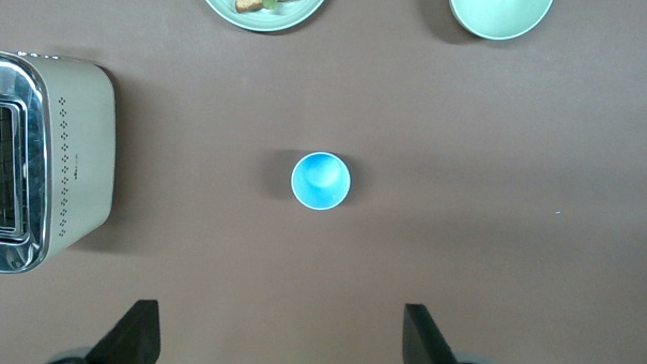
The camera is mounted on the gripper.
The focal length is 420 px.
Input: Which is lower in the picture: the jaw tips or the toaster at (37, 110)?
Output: the jaw tips
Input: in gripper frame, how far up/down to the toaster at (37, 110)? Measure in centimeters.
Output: up: 10.0 cm
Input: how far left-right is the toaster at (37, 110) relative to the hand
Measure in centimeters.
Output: left: 28.0 cm
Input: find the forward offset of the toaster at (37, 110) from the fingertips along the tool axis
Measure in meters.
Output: 0.286 m
